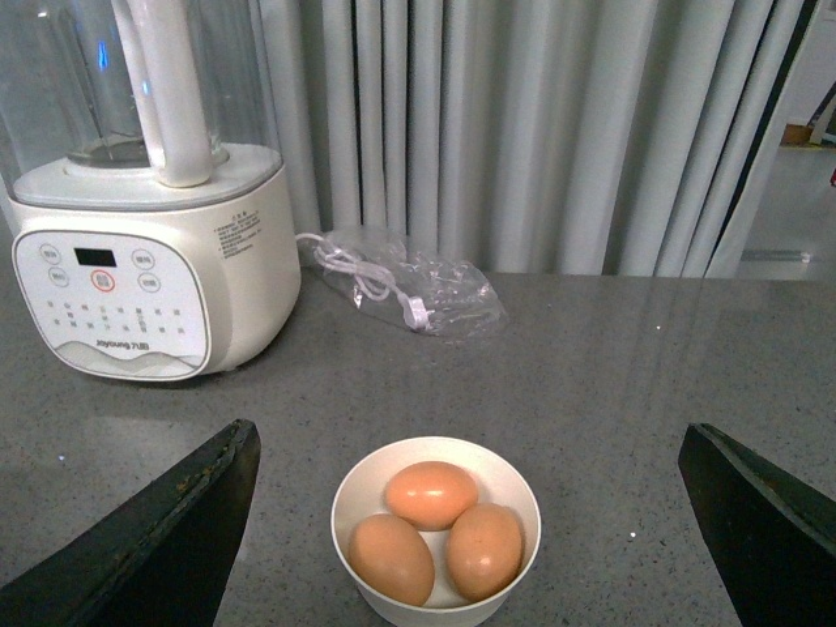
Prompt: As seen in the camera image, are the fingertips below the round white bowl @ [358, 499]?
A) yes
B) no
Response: B

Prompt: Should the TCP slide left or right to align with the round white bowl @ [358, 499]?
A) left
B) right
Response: A

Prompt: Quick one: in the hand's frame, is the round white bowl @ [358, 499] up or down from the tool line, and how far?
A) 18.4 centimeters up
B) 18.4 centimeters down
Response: B

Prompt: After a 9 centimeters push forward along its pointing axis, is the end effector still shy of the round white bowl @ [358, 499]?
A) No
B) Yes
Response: B

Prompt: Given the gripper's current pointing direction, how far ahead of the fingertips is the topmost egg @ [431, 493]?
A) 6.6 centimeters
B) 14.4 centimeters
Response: B

